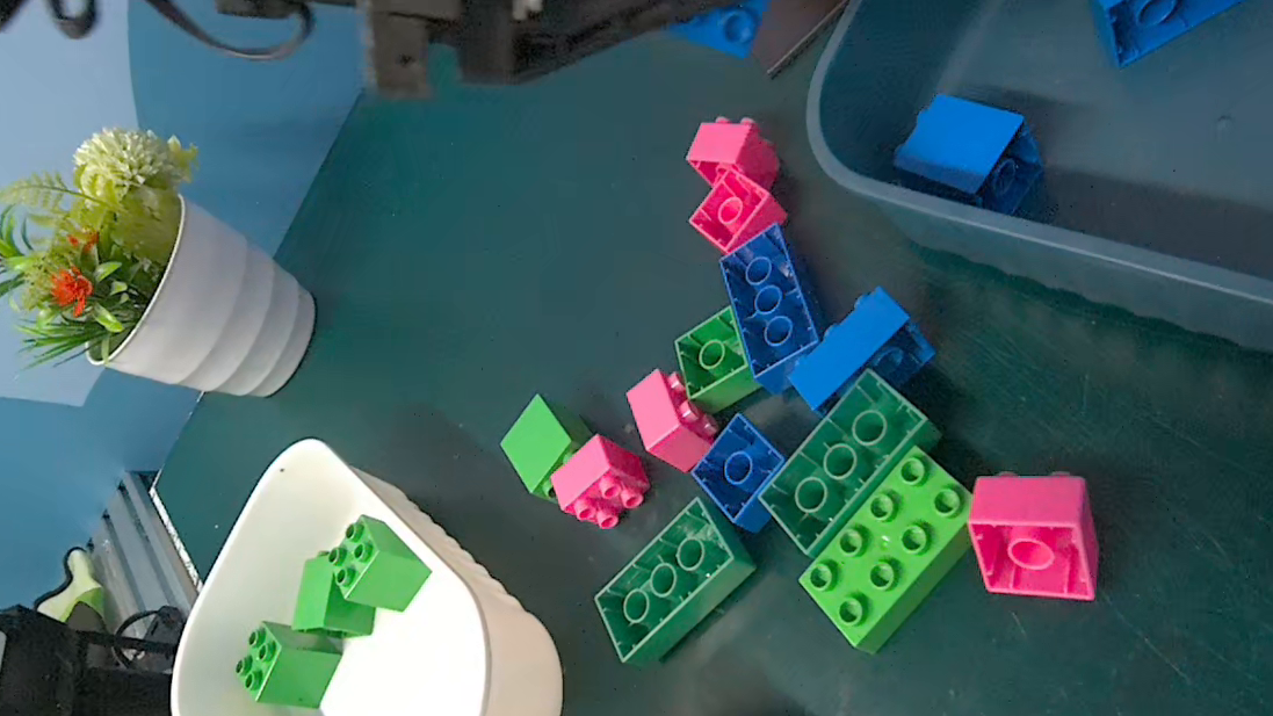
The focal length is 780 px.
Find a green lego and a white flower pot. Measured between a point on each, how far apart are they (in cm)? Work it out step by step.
Green lego: pixel (678, 579), depth: about 32.0 cm
White flower pot: pixel (222, 333), depth: about 56.1 cm
Gap across the image: about 34.2 cm
Depth gap = 56.1 - 32.0 = 24.1 cm
Straight-line distance = sqrt(gap across the image^2 + depth gap^2) = sqrt(34.2^2 + 24.1^2) = 41.8 cm
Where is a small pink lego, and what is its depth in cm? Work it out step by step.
Pixel: (1034, 536)
Edges: (1033, 477), (1033, 595)
Apparent size = 595 - 477 = 118 px
True size: about 3.8 cm
Depth = focal length * true size / apparent size = 780 * 3.8 / 118 = 25.1 cm
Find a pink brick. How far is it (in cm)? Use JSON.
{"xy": [600, 483], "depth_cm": 35.1}
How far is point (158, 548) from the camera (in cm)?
65.9
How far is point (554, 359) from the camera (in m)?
0.437
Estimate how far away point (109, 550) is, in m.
0.716
